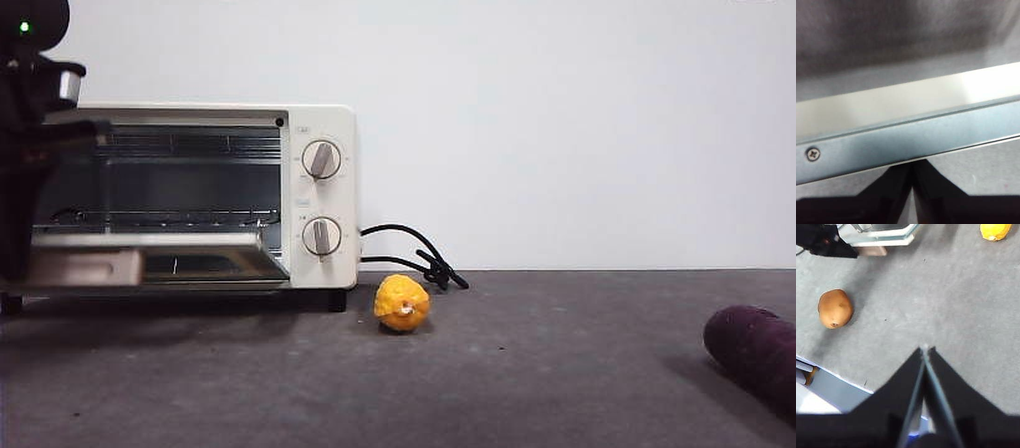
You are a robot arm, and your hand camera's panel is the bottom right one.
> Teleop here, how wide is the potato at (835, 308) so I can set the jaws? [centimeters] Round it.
Probably around 6 cm.
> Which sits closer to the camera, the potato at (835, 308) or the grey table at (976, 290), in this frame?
That's the grey table.
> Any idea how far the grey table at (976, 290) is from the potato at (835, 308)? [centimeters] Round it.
It's about 27 cm.
